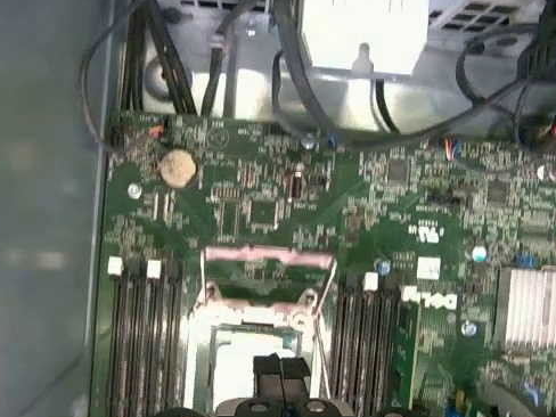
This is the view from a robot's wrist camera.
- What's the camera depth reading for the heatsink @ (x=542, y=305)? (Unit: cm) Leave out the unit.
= 26.0
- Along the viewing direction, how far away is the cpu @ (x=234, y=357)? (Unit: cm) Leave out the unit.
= 25.1
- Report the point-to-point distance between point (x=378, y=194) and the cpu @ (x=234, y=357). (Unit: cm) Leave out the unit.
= 12.3
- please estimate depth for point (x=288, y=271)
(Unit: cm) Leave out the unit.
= 25.9
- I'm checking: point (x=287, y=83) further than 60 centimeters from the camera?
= No
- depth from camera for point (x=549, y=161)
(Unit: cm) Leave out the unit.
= 26.7
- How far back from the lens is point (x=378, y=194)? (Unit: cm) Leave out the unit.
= 26.1
